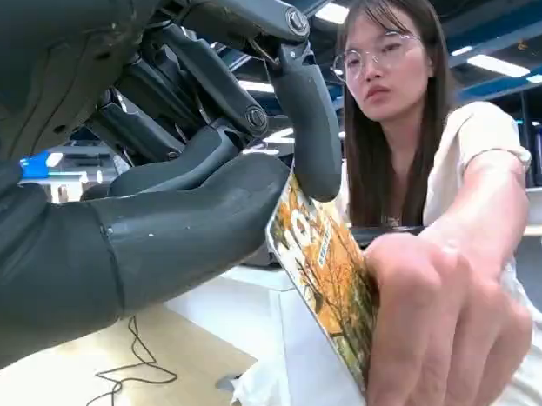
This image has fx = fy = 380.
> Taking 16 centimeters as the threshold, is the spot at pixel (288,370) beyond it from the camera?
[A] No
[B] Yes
[B]
